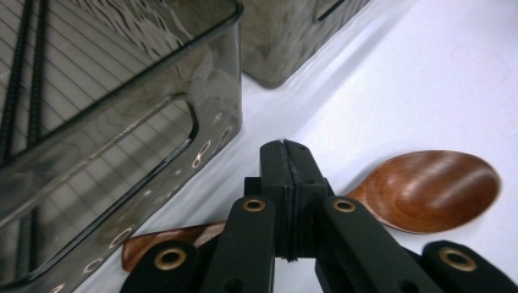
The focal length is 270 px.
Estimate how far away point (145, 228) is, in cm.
13.6
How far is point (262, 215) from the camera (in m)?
0.066
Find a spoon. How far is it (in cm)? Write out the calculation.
Position in the image: (426, 192)
Edge pixels: (353, 191), (497, 191)
Size in the image = 497 − 353 = 144 px
Physical size ≈ 7.1 cm
Depth = focal length × physical size / size in the image = 270 × 7.1 / 144 = 13.3 cm
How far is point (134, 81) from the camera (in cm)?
8.0
